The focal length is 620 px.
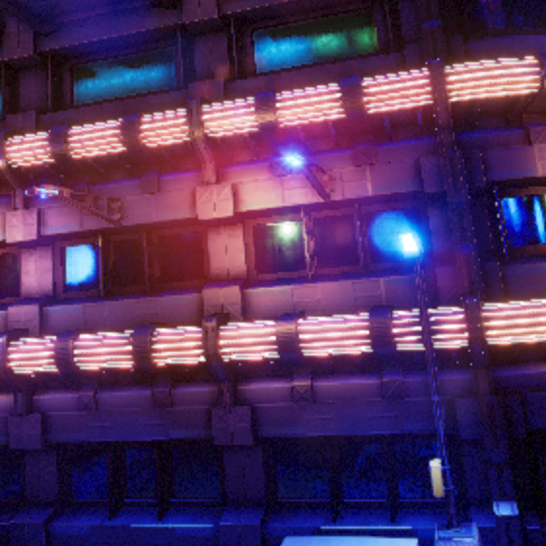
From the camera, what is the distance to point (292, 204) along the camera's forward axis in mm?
13525

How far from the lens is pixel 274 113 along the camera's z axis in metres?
12.6

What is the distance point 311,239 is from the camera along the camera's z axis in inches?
548

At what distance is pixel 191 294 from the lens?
561 inches

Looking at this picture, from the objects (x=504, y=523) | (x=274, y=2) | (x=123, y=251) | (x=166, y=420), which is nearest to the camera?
(x=504, y=523)

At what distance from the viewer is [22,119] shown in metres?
15.1

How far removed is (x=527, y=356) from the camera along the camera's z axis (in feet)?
41.8

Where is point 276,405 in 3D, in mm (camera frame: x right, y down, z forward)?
(80, 2563, 13814)

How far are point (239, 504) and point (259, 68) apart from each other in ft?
31.7

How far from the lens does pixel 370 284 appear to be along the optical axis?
43.2 feet

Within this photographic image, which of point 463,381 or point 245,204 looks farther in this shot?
point 245,204

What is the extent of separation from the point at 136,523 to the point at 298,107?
9.57 m

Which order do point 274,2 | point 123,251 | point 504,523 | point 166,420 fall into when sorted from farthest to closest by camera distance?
point 123,251, point 166,420, point 274,2, point 504,523

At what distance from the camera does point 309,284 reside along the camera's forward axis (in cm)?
1351

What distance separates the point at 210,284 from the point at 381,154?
15.6 feet

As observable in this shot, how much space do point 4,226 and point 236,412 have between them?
23.9 ft

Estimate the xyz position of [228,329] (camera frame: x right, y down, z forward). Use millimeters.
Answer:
(-912, 1003, 13199)

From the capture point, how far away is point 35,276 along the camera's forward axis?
1577 cm

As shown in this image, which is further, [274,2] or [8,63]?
[8,63]

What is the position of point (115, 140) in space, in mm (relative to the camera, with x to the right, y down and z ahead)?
(-3557, -3047, 13718)

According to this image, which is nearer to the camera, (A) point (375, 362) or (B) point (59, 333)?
(A) point (375, 362)

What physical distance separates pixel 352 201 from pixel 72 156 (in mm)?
6522

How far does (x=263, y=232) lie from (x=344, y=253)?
76.7 inches
